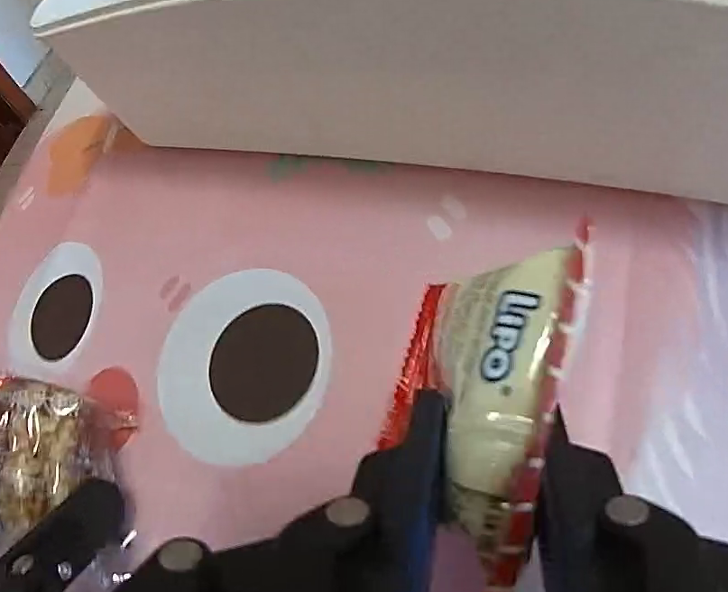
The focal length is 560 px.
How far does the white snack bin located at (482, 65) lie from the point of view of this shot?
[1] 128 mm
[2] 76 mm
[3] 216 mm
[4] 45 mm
[1]
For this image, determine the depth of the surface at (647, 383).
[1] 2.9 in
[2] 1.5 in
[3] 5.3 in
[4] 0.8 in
[3]
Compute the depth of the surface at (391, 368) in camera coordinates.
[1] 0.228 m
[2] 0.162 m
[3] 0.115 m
[2]
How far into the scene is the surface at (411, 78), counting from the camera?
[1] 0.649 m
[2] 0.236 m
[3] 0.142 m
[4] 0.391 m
[3]
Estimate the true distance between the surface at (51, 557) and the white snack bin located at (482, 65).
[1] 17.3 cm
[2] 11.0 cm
[1]
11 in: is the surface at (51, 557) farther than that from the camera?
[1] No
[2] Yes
[1]
